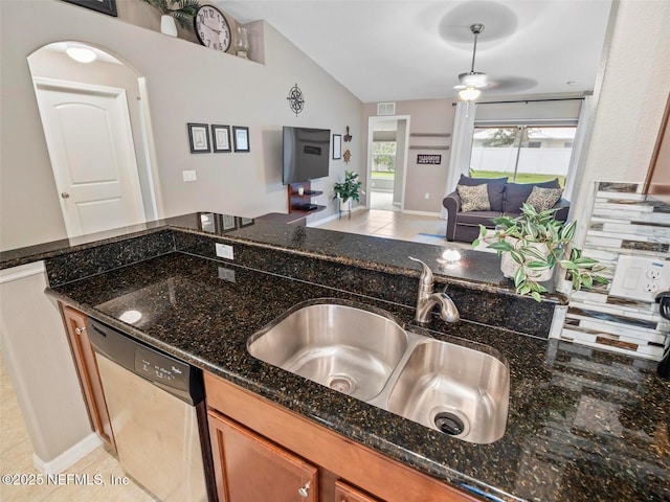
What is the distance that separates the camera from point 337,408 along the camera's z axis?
728 mm

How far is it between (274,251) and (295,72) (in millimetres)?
4165

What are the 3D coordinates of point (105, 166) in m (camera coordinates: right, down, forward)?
(-2.48, -0.91, 3.46)

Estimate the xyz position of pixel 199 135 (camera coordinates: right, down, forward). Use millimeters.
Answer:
(-1453, -1240, 3432)

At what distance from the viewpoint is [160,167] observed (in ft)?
10.2

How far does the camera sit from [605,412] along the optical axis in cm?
72

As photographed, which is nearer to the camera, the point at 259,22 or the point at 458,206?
the point at 259,22

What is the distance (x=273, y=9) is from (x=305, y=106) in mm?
1483

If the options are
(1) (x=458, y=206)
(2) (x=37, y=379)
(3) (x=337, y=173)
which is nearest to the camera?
(2) (x=37, y=379)

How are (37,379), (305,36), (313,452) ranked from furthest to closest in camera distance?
1. (305,36)
2. (37,379)
3. (313,452)

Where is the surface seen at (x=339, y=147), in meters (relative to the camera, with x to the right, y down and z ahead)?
(0.09, -2.04, 6.35)

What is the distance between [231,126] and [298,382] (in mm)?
3710

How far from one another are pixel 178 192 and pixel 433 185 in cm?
518

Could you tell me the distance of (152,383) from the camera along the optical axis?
106 cm

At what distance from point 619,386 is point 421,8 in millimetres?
3829

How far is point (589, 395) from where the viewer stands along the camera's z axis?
77 cm

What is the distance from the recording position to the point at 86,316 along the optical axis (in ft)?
4.11

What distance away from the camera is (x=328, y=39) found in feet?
14.1

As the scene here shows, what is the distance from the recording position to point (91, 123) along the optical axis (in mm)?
3271

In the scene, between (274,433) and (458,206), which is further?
(458,206)

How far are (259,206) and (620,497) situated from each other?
4336 millimetres

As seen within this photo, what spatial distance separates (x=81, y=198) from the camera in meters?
3.36

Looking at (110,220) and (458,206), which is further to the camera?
(458,206)
